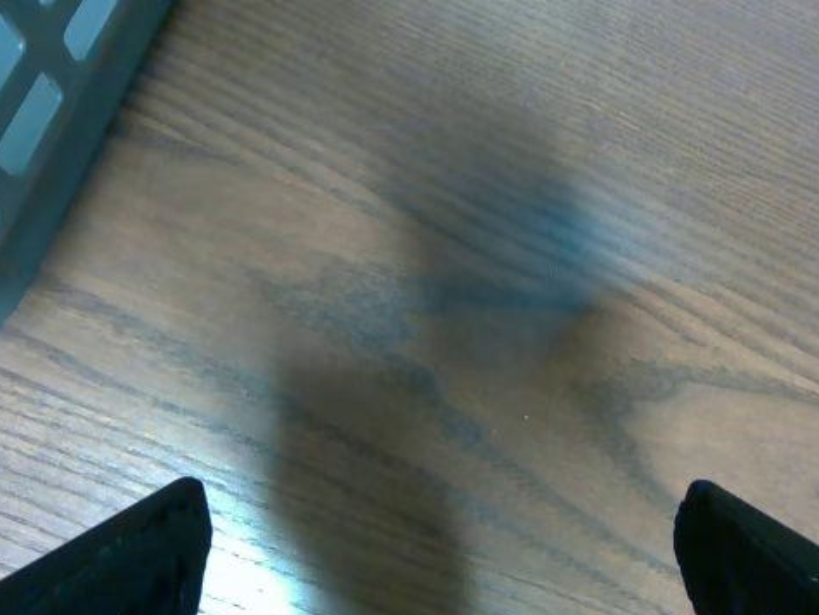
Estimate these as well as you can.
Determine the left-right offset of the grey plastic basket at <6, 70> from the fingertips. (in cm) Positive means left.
10.1
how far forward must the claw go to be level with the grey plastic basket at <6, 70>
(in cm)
7.2
